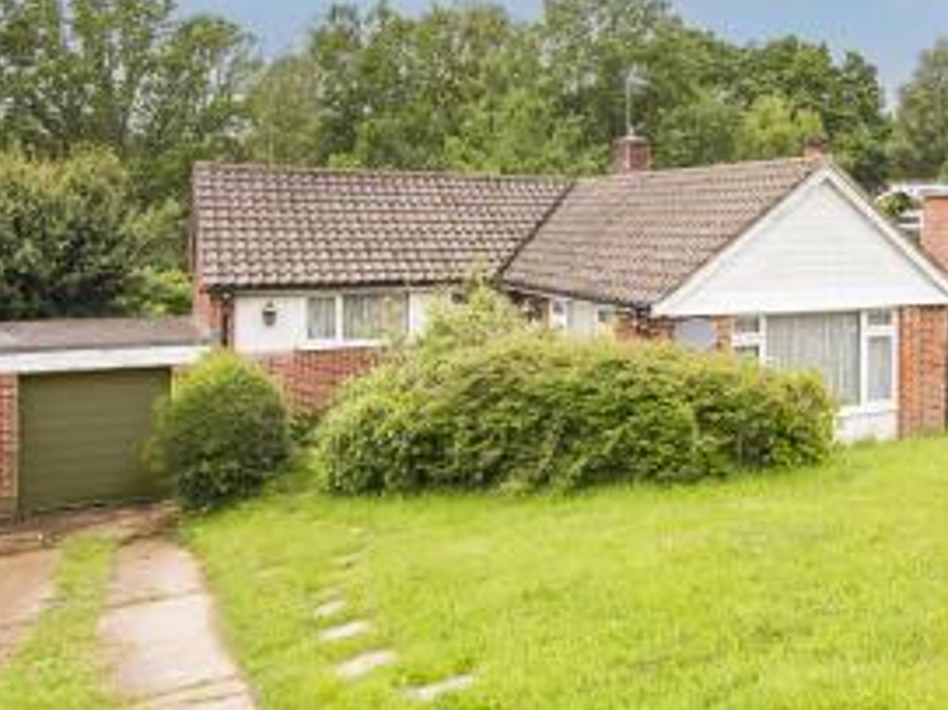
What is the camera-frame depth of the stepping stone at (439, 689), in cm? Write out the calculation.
Opposite edges: (411, 696), (475, 677)
Actual size across the view: about 37.1 cm
Apparent size = sqrt((475 - 411)^2 + (696 - 677)^2) = 67 px
Focal length: about 1170 px
Depth = focal length * actual size / apparent size = 1170 * 37.1 / 67 = 647.9 cm
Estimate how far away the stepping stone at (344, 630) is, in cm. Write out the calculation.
Opposite edges: (319, 638), (370, 623)
Actual size across the view: about 37.4 cm
Apparent size = sqrt((370 - 319)^2 + (638 - 623)^2) = 53 px
Depth = focal length * actual size / apparent size = 1170 * 37.4 / 53 = 825.6 cm
